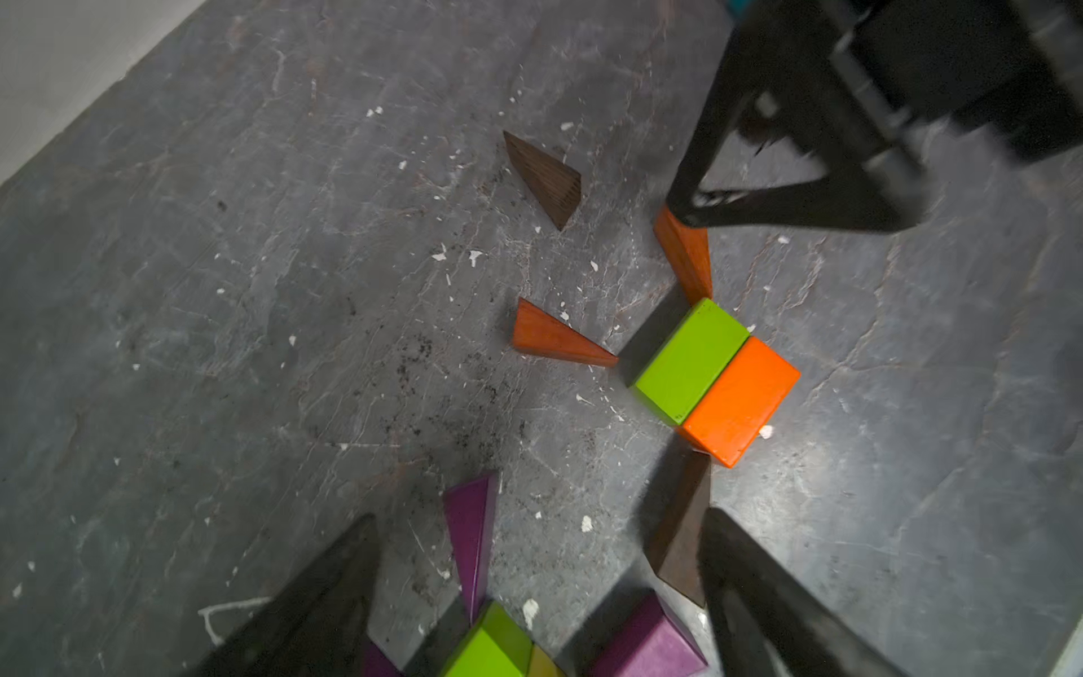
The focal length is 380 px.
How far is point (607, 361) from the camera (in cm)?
20.7
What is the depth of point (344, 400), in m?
0.241
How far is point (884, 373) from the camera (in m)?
0.212
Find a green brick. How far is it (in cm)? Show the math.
Pixel: (674, 382)
Opposite edges: (652, 409), (727, 313)
Size in pixels = √((727 − 652)² + (409 − 313)²) = 122 px
Physical size ≈ 6.2 cm
Depth = focal length × physical size / size in pixels = 380 × 6.2 / 122 = 19.3 cm
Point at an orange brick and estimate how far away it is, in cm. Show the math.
Pixel: (723, 424)
Opposite edges: (703, 450), (778, 355)
Size in pixels = √((778 − 703)² + (450 − 355)²) = 121 px
Physical size ≈ 5.9 cm
Depth = focal length × physical size / size in pixels = 380 × 5.9 / 121 = 18.5 cm
